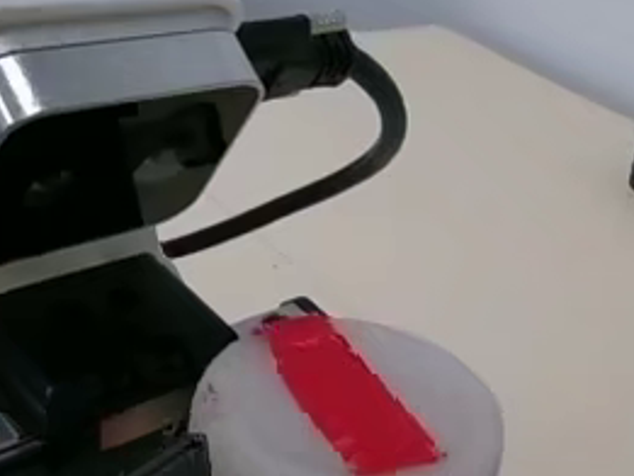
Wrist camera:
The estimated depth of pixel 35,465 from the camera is 15.9 centimetres.
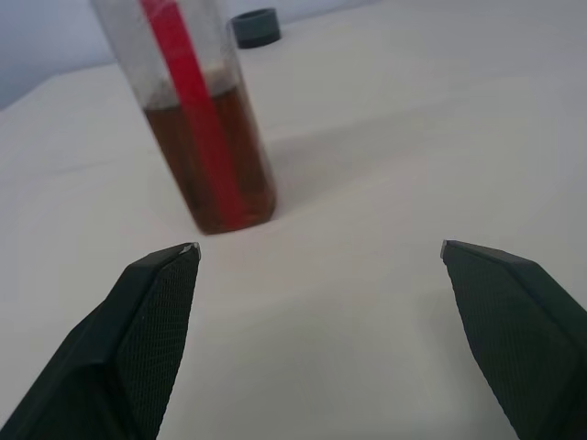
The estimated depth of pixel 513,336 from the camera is 7.0 centimetres.
